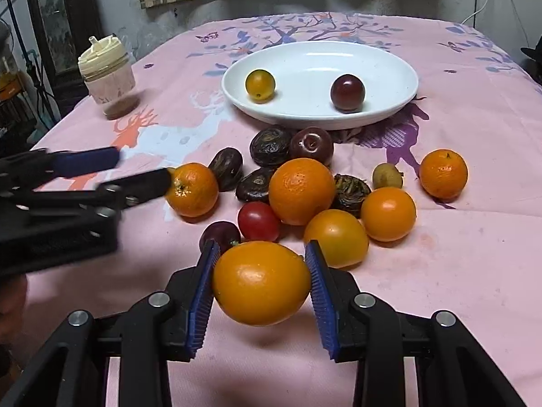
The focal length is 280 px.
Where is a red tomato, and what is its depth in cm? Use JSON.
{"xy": [258, 221], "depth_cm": 18.3}
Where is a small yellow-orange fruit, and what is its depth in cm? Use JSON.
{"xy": [260, 86], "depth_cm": 32.3}
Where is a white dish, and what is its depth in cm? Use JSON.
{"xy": [320, 119], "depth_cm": 24.8}
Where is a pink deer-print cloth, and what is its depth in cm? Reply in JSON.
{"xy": [487, 277], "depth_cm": 13.8}
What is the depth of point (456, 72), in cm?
36.8
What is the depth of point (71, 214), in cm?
10.2
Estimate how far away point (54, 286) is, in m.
0.180
